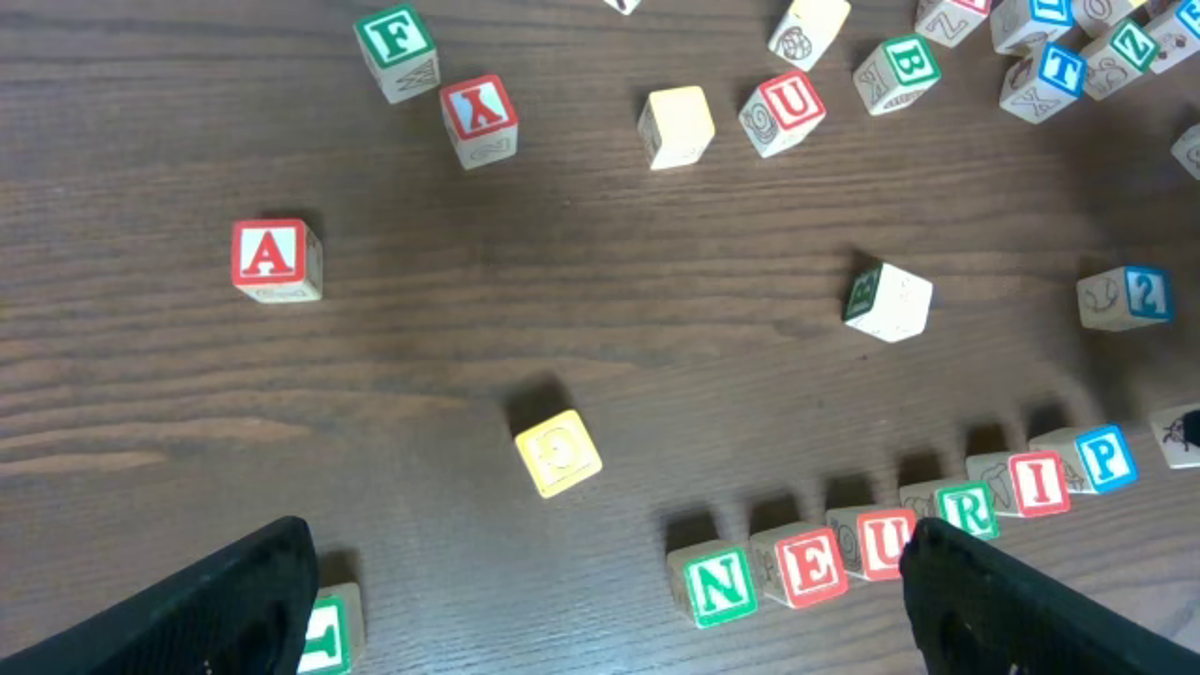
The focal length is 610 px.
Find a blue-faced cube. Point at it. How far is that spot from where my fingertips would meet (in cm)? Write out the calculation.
Where the fingertips would meet: pixel (598, 553), depth ≈ 9.5 cm
Blue-faced cube: pixel (1122, 293), depth ≈ 34.2 cm
Ahead = object depth - fingertip depth = 34.2 - 9.5 = 24.7 cm
Right of the fingertips ≈ 29.5 cm
Down from the fingertips ≈ -5.9 cm
Total distance = sqrt(ahead^2 + right^2 + down^2) = sqrt(24.7^2 + 29.5^2 + (-5.9)^2) = 38.9 cm
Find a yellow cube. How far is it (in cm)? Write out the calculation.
Location: (677, 128)
Edge pixels: (669, 91), (683, 164)
Size in pixels = sqrt((683 - 669)^2 + (164 - 91)^2) = 74 px
True size ≈ 3.9 cm
Distance = focal length * true size / size in pixels = 610 * 3.9 / 74 = 32.1 cm
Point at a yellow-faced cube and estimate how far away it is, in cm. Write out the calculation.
Location: (559, 456)
Edge pixels: (543, 422), (574, 484)
Size in pixels = sqrt((574 - 543)^2 + (484 - 422)^2) = 69 px
True size ≈ 3.1 cm
Distance = focal length * true size / size in pixels = 610 * 3.1 / 69 = 27.4 cm
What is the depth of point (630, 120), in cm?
34.4
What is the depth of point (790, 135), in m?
0.333
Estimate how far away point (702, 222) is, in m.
0.339
